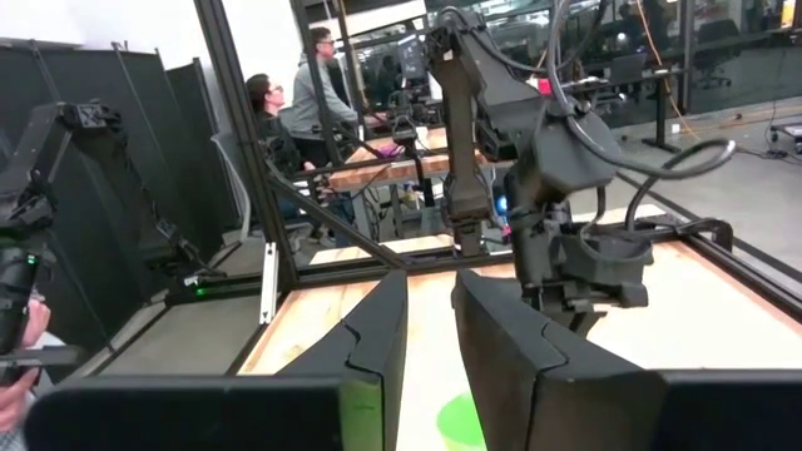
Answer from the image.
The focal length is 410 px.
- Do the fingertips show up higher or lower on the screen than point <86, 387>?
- Higher.
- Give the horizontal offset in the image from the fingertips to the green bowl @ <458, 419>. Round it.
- 5 centimeters to the right.
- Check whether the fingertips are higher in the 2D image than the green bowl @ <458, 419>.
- Yes.
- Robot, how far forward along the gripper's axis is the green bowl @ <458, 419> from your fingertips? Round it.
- 24 centimeters.
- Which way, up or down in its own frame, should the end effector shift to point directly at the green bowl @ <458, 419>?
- Down.
